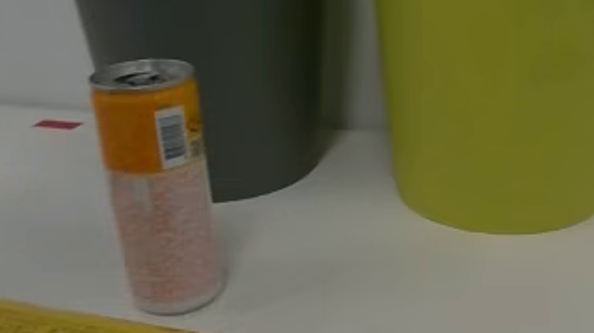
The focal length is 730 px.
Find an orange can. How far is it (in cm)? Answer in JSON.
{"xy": [151, 134], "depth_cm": 36.3}
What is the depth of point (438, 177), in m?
0.489
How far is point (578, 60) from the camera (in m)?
0.435
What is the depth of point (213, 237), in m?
0.415
